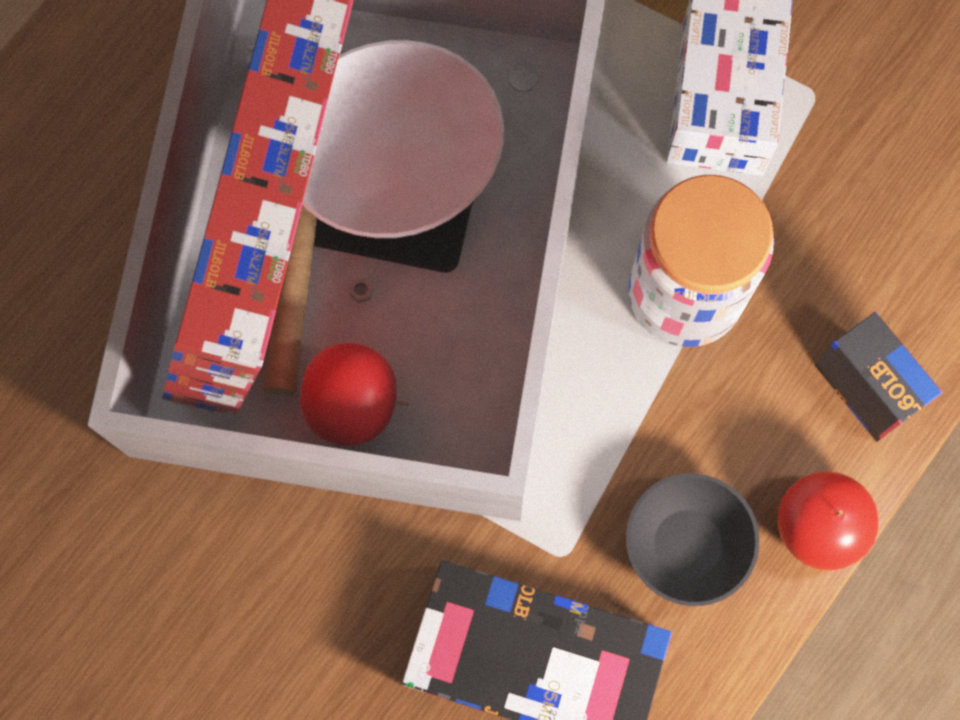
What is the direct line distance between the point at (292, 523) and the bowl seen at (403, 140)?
roughly 0.308 m
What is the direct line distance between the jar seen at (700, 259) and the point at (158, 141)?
roughly 0.392 m
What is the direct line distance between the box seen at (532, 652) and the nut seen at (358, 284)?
roughly 0.311 m
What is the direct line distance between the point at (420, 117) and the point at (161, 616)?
roughly 0.429 m
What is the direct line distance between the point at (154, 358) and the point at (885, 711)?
roughly 1.219 m
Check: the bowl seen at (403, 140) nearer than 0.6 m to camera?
no
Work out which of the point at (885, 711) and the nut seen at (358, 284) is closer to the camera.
the nut seen at (358, 284)
